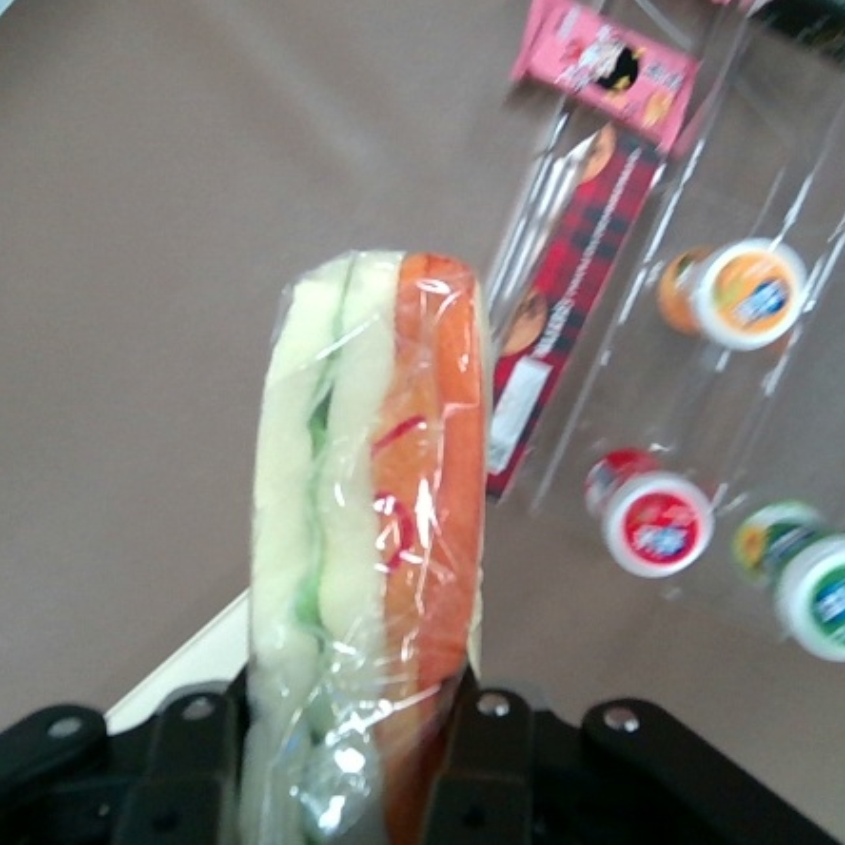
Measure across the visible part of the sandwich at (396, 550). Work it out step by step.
True size ≈ 4.1 cm
Edge pixels: (252, 544), (480, 555)
Size in pixels = √((480 − 252)² + (555 − 544)²) = 228 px
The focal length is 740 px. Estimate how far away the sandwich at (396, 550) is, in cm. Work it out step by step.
Depth = focal length × true size / size in pixels = 740 × 4.1 / 228 = 13.3 cm
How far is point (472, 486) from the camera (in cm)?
13.7
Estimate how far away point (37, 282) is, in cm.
57.5
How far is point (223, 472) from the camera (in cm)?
59.1
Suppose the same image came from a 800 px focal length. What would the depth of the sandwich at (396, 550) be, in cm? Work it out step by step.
Depth = focal length × true size / size in pixels = 800 × 4.1 / 228 = 14.4 cm
